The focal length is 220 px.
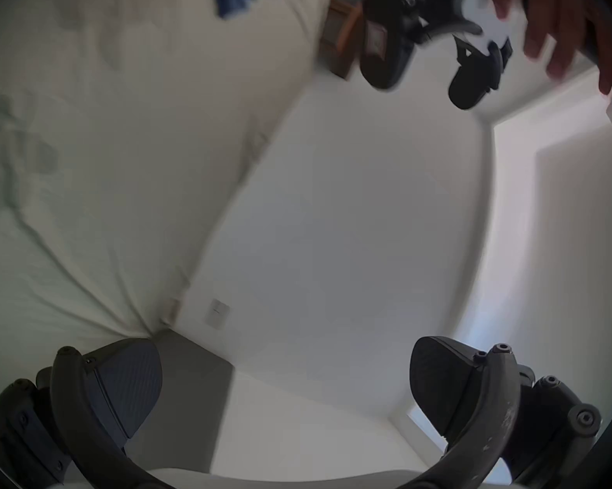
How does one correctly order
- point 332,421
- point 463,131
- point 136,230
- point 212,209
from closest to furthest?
point 136,230 < point 212,209 < point 332,421 < point 463,131

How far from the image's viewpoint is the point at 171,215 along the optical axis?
623 mm

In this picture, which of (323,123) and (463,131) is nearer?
(323,123)

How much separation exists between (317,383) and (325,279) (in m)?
0.74

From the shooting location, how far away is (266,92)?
2.348ft

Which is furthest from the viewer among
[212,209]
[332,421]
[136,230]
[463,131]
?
[463,131]

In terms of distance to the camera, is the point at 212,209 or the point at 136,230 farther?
the point at 212,209

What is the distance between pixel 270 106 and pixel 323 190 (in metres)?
0.68

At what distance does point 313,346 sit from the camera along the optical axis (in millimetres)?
1348

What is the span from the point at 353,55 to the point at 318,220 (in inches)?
48.63

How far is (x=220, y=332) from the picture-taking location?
4.071 ft

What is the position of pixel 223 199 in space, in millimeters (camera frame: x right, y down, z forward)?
(-418, -225, 1050)

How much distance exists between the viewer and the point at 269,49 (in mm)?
495

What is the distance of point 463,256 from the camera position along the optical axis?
5.353 ft

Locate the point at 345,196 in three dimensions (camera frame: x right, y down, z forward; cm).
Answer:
(26.5, -32.0, 143.1)

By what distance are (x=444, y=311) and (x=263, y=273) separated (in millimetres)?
1477

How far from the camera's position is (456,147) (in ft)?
5.53

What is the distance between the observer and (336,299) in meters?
1.39

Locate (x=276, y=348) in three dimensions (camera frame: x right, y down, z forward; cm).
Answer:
(-17.9, 66.6, 130.3)

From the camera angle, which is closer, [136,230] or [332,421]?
[136,230]

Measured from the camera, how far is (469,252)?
1.65 metres

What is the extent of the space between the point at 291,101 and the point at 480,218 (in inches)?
77.55

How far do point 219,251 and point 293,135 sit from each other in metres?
0.90
